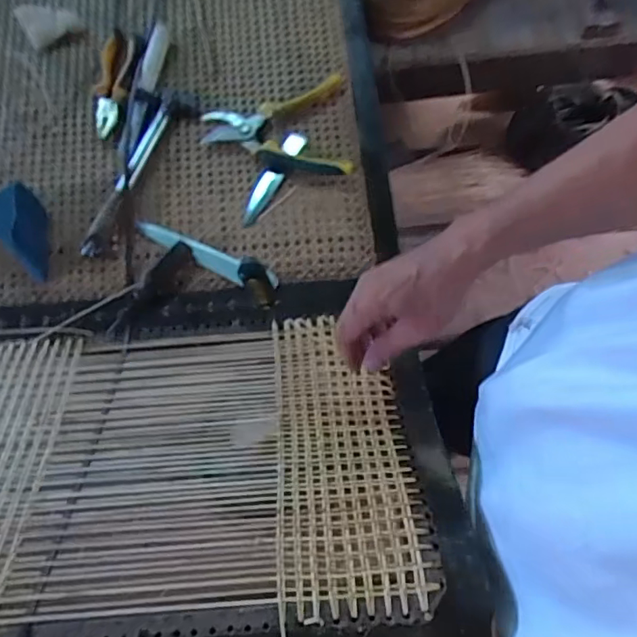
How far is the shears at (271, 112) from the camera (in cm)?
65.0
